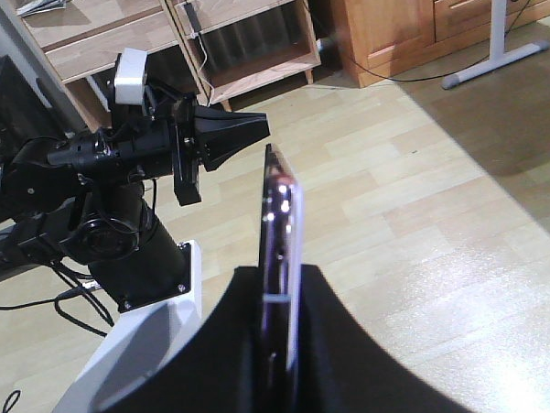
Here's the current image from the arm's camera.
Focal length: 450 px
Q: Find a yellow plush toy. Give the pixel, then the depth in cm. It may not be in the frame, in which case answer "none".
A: none
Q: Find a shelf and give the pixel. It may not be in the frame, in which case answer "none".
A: (231,4)
